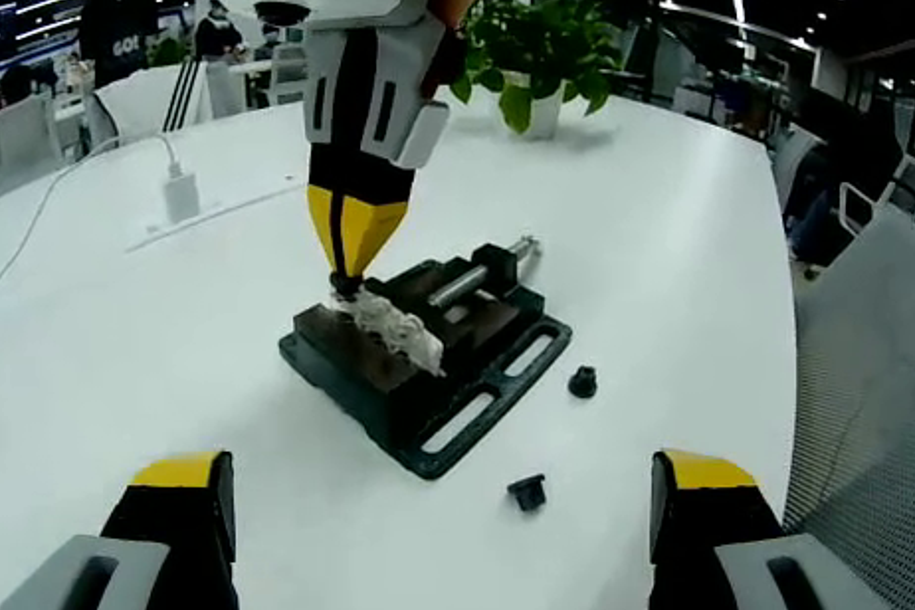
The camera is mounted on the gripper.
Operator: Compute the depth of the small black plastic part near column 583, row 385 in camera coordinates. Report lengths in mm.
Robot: 234 millimeters
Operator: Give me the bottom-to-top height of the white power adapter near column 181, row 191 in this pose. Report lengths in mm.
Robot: 55 millimeters
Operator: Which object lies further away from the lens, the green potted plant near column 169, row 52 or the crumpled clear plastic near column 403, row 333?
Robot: the green potted plant
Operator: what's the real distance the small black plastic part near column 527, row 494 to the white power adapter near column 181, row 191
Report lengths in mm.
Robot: 440 millimeters
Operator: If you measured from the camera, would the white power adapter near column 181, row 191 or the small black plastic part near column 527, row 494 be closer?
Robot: the small black plastic part
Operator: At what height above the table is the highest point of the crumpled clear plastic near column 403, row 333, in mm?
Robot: 54 millimeters
